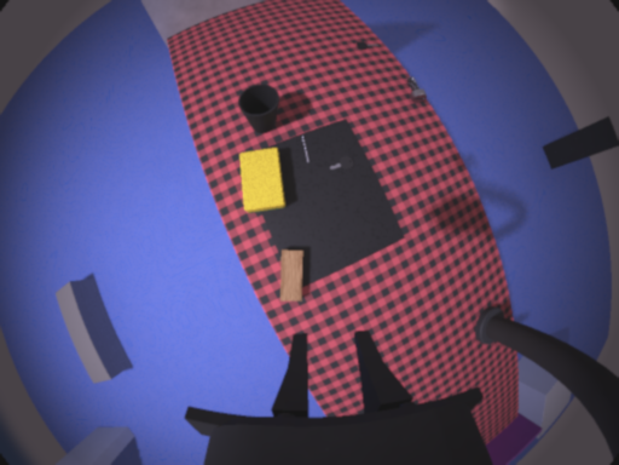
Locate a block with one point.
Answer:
(291, 275)

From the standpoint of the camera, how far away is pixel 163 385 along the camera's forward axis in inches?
45.34

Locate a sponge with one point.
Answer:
(261, 181)

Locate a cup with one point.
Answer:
(259, 104)

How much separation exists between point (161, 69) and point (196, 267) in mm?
1593

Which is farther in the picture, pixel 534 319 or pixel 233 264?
pixel 534 319

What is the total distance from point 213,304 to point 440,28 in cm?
316.7

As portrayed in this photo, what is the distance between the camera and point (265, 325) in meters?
1.234

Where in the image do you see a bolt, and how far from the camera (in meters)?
[417,92], 0.405 meters

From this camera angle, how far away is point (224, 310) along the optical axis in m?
1.225

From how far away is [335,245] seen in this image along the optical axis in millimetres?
405

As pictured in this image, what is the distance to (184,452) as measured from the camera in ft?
3.611

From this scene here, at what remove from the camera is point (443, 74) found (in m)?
1.448

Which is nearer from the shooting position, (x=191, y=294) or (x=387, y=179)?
(x=387, y=179)

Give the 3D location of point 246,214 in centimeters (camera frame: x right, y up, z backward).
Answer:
(-11.0, 3.1, -40.0)

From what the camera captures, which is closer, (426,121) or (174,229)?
(426,121)

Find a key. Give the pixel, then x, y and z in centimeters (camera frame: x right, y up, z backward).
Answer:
(364, 45), at (13.5, 45.9, -44.3)

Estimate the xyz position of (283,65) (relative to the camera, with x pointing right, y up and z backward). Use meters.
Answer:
(-0.057, 0.365, -0.427)

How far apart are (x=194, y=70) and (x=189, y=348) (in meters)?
1.408

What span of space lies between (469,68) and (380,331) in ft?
8.120

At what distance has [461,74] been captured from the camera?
1.468 metres

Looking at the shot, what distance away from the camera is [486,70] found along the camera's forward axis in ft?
4.958
